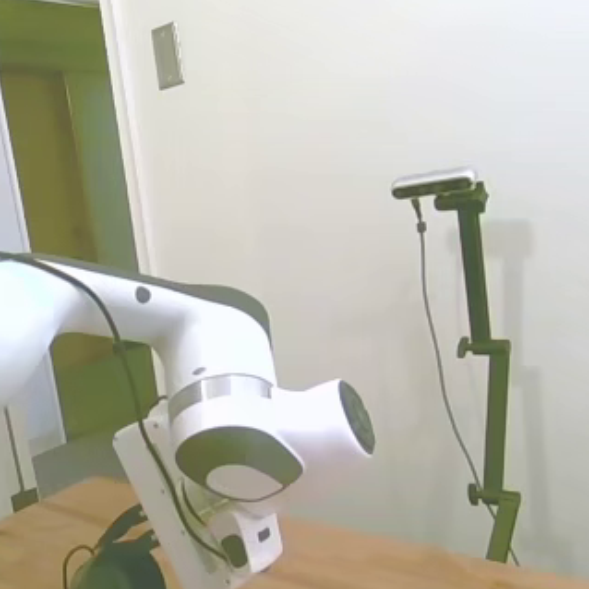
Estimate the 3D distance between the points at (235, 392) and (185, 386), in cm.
4.3
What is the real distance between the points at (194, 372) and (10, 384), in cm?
17.0
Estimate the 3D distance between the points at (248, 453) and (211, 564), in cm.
19.9
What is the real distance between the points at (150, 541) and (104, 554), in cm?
6.9
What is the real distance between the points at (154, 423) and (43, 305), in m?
0.260
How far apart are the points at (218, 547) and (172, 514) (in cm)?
6.4
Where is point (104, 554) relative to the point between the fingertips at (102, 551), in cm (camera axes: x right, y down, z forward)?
0.4, 0.1, -1.6
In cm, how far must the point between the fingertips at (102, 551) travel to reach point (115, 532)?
4.3
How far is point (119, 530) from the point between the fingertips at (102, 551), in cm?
4.9
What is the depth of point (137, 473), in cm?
74.2
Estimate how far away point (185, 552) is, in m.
0.722
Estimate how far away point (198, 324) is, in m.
0.601
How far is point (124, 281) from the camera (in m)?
0.569
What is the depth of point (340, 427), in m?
0.588
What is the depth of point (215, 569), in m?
0.708
